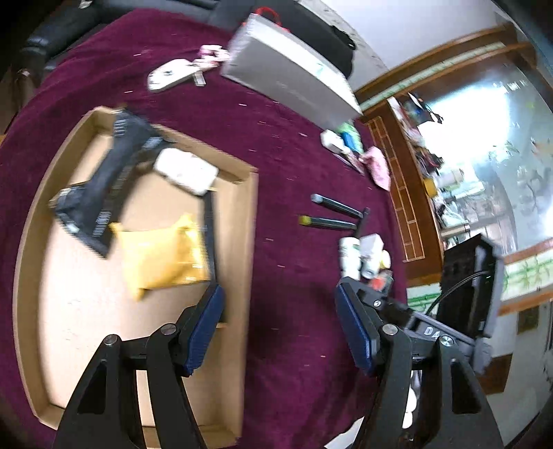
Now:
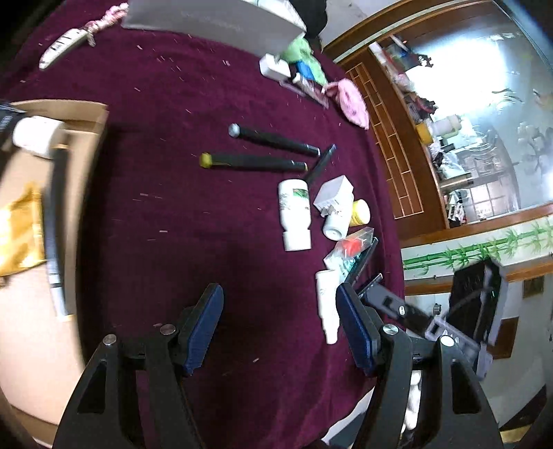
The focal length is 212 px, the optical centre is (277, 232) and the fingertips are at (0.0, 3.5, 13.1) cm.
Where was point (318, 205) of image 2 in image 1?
[360, 254]
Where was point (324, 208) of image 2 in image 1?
[363, 256]
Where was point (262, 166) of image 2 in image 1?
[332, 226]
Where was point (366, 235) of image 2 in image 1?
[387, 276]
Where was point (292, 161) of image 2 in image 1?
[348, 222]
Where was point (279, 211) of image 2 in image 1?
[339, 257]
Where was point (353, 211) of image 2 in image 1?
[380, 258]
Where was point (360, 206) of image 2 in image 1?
[384, 254]
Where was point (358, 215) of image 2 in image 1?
[383, 261]
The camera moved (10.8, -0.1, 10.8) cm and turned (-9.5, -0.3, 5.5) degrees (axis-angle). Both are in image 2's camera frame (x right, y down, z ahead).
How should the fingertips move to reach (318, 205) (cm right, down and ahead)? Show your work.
Match in image 1: (360, 254)
Lens distortion: too large to triangulate
Depth ~ 28.5 cm
Right of the camera = (x - centre x) * depth / focal length = (318 - 277) * 28.5 / 212 = 5.5 cm
Down from the camera = (y - centre y) * depth / focal length = (205 - 232) * 28.5 / 212 = -3.6 cm
From the fingertips = (right, down, depth) - fingertips = (5.5, -3.6, 28.5) - (0.0, 3.5, 13.1) = (5.5, -7.1, 15.4) cm
Is that point where the fingertips would close? no
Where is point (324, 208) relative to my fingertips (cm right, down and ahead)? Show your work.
Match in image 1: (363, 256)
Lens distortion: too large to triangulate
Depth ~ 27.8 cm
Right of the camera ~ 6.3 cm
Down from the camera ~ -3.3 cm
From the fingertips = (right, down, depth) - fingertips = (6.3, -3.3, 27.8) - (0.0, 3.5, 13.1) = (6.3, -6.8, 14.7) cm
Is that point where the fingertips would close? no
